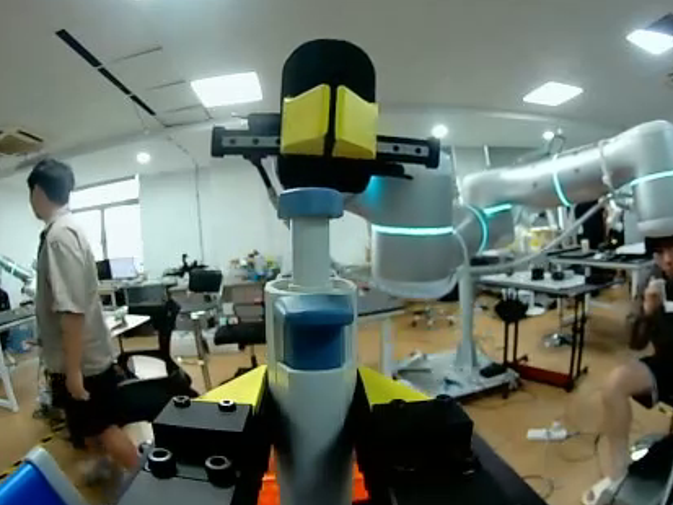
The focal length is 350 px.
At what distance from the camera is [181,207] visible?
16.273 ft

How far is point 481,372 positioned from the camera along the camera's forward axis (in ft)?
7.367

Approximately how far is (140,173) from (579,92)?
6511mm

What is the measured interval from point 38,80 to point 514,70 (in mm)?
4306

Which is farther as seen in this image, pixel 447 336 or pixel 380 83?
pixel 447 336

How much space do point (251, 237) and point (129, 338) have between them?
2.345m

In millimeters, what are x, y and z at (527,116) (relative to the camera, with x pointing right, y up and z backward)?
(2740, 1879, -4099)

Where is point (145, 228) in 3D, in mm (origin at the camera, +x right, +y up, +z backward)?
(-3023, 359, -4910)

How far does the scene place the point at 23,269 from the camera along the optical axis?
180.8 cm

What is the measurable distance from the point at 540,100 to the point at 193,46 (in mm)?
3950

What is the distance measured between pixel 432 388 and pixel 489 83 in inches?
121.89

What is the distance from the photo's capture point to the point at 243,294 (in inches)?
144.17

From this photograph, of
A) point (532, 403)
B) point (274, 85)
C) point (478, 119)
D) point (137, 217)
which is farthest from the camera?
point (137, 217)

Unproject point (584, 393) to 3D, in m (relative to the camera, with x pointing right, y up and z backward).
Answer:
(1.692, -0.960, -1.756)

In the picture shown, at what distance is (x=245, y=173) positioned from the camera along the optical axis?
5.047 metres

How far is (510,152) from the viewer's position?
5.891 meters

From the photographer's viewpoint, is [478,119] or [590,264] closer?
[590,264]

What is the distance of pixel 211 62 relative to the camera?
2326 millimetres

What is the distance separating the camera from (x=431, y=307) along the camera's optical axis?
4785mm

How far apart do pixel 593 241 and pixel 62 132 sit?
6.306 meters

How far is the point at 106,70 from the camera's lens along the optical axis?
1.948 m

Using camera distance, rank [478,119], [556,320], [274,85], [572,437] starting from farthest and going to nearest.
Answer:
1. [478,119]
2. [556,320]
3. [274,85]
4. [572,437]

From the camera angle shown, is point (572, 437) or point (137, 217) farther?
point (137, 217)
